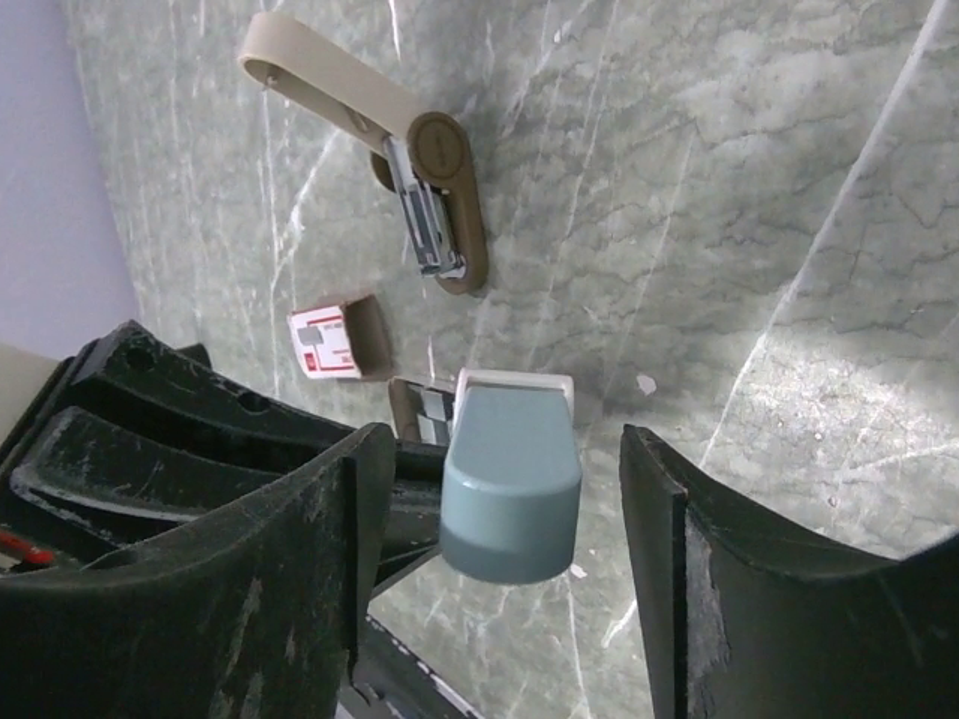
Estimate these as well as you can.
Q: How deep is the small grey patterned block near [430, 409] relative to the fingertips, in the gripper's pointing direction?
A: 8.3 centimetres.
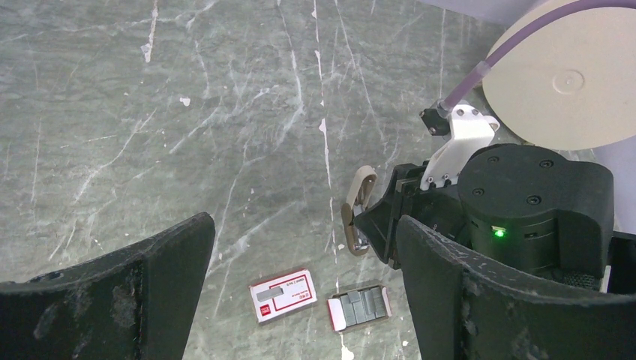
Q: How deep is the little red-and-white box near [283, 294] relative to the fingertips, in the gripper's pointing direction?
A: 4.5 centimetres.
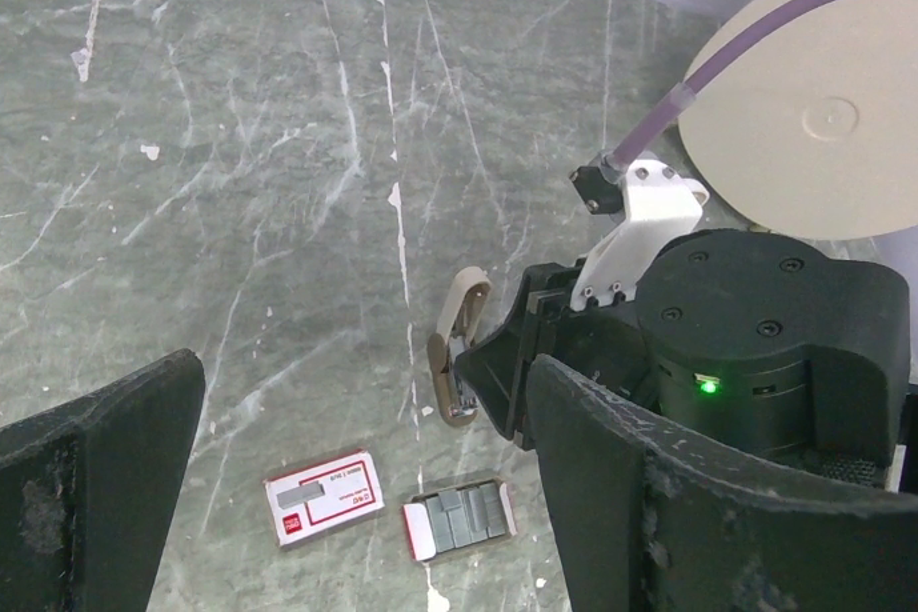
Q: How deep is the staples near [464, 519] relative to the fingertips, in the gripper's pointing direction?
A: 4.6 centimetres.
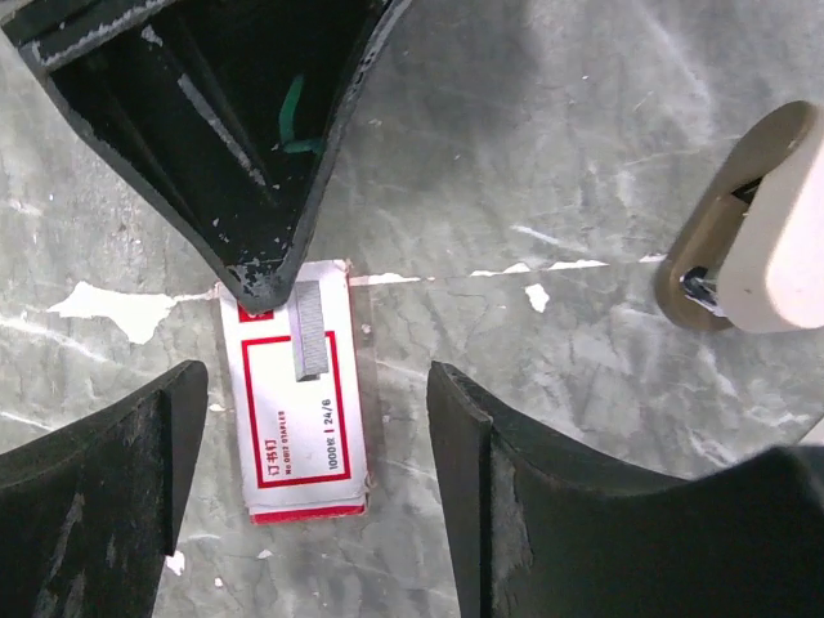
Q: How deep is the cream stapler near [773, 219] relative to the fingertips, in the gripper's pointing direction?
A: 2.4 centimetres.
